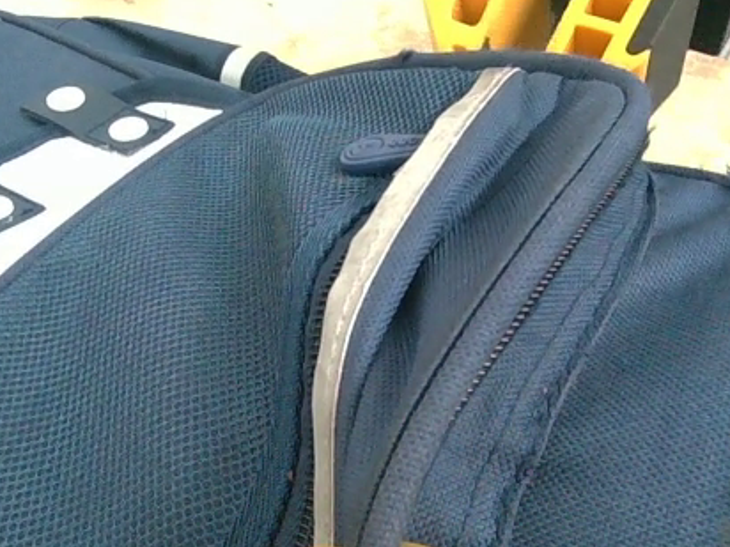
**which of the backpack at (116, 434) and the point at (640, 23) does the camera see from farther away**
The point at (640, 23)

**distance camera the point at (564, 321)
I need it in inches.**
Approximately 4.2 inches

**From the camera, how far is the point at (284, 52)? I need it in inches.**
Approximately 19.0 inches

**Camera-to-point at (222, 328) range? I need it in inches.**
Approximately 5.2 inches

